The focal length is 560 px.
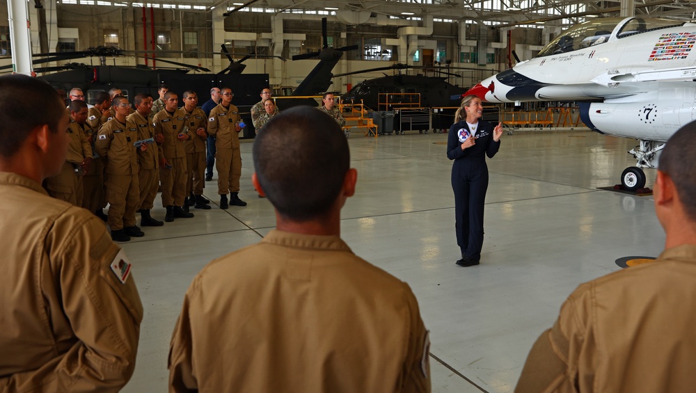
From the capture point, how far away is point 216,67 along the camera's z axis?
26141 millimetres

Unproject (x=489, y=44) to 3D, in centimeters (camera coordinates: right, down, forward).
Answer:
(809, -871, 3198)

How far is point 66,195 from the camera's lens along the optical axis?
18.0 feet

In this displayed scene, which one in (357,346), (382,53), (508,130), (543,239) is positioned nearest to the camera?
(357,346)

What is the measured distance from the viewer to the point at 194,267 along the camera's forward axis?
17.3 feet

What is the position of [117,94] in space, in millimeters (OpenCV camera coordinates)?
(-3042, -1349, 7383)

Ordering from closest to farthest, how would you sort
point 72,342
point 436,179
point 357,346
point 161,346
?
point 357,346
point 72,342
point 161,346
point 436,179

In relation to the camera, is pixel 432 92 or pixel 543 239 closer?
pixel 543 239

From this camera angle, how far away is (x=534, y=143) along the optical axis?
691 inches

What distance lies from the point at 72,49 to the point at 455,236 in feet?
76.0

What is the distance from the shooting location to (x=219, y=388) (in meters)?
1.27

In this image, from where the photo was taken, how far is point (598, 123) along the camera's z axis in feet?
28.7

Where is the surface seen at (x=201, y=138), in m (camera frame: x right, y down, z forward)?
(-2.03, -0.80, 7.77)

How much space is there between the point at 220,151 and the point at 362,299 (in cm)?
706

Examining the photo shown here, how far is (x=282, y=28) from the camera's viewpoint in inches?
1046

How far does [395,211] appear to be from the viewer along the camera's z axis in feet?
25.4

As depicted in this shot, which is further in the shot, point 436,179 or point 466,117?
point 436,179

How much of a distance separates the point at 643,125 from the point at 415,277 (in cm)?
518

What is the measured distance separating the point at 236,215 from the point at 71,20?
20844mm

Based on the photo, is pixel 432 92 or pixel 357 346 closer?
pixel 357 346

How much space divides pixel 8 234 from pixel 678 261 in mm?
1606

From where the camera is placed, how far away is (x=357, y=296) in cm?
120

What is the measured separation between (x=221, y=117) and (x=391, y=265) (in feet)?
12.7
